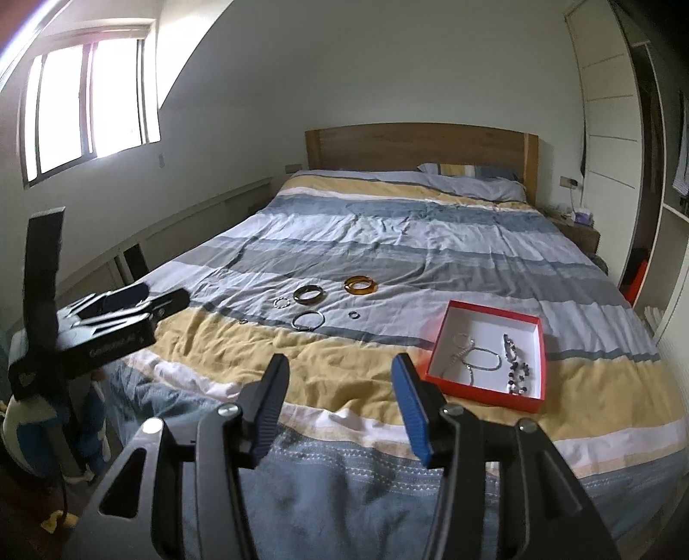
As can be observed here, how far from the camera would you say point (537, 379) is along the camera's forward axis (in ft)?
1.139

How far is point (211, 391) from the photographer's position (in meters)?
0.402

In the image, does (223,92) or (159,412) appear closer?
(159,412)

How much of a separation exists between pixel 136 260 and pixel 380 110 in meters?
2.009

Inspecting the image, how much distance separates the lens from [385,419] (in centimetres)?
35.0

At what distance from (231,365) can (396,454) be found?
344 millimetres

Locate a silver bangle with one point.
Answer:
(308, 322)

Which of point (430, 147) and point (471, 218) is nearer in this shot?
point (471, 218)

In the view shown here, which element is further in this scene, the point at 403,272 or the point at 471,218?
the point at 471,218

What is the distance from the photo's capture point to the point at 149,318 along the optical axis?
0.457 feet

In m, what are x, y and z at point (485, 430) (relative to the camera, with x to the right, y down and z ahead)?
(0.046, 0.045, 0.067)

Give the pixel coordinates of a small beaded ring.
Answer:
[280,303]

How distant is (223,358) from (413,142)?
6.249 ft

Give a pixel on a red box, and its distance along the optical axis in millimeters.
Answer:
(444,339), 475 millimeters

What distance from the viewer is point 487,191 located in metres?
1.431

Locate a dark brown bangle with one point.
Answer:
(308,294)

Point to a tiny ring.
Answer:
[353,315]

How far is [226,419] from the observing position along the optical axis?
67mm

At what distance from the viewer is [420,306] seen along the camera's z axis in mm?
574

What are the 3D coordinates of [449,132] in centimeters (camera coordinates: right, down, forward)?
(79.5, -115.3, 157.0)

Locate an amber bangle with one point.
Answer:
[361,286]

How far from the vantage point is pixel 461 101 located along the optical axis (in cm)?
143.7

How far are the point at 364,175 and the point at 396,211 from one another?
0.631m
